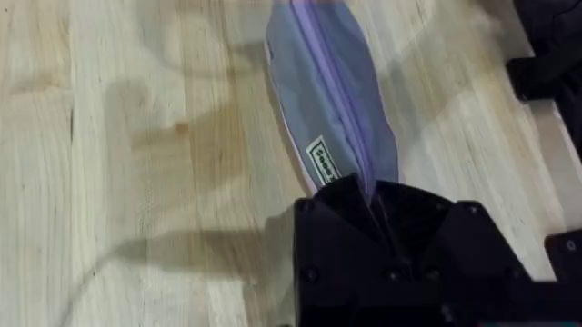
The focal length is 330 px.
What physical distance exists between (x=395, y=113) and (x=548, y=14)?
0.223 m

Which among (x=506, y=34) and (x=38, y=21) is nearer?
(x=38, y=21)

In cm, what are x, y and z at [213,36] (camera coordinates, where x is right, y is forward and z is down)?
(-7.1, 31.2, -12.3)

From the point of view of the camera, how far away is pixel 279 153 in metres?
0.285

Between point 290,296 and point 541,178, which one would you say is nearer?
point 290,296

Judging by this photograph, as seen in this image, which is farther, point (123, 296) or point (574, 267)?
point (574, 267)

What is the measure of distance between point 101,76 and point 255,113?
0.137m

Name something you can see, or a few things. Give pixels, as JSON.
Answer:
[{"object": "zipper", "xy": [329, 82]}, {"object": "bag", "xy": [332, 100]}]

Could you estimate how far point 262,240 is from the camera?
10.32 inches

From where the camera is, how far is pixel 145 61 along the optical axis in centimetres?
29.6

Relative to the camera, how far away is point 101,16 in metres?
0.304

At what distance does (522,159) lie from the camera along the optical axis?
0.312m

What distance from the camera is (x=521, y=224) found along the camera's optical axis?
293 mm

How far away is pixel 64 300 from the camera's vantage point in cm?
23.4

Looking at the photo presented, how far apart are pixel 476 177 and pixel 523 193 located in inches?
1.80

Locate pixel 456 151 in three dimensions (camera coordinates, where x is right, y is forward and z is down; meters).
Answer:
(0.156, 0.307, -0.015)

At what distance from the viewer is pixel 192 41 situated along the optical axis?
30.8 cm

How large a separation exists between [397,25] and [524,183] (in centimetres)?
19.5
